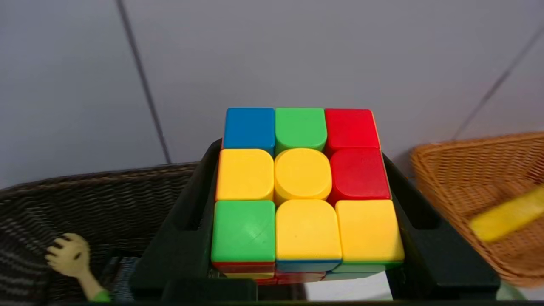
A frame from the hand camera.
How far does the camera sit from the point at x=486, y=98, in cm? 37.1 cm
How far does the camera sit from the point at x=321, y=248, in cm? 8.1 cm
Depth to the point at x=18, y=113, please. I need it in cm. 23.5 cm
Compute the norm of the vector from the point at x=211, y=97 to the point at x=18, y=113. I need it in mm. 165 mm
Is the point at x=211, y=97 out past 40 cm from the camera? No
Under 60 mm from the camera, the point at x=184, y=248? No
